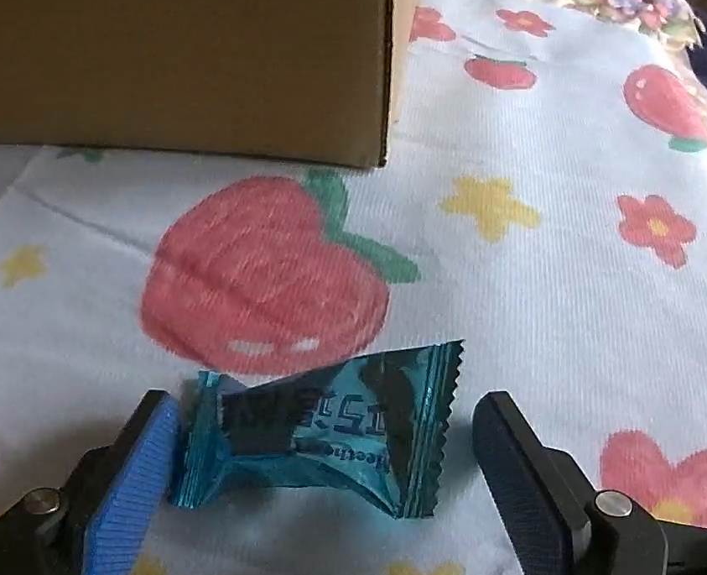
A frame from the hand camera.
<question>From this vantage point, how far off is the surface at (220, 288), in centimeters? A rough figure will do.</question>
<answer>15 centimeters.</answer>
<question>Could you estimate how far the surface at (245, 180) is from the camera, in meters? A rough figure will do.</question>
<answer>0.18 meters.</answer>
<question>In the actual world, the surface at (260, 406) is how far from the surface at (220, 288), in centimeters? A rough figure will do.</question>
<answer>5 centimeters.</answer>
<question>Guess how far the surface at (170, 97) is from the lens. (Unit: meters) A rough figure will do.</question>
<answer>0.17 meters.</answer>
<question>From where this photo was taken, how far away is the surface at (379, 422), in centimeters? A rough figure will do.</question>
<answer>11 centimeters.</answer>
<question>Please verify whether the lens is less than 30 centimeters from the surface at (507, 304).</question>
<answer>Yes.</answer>
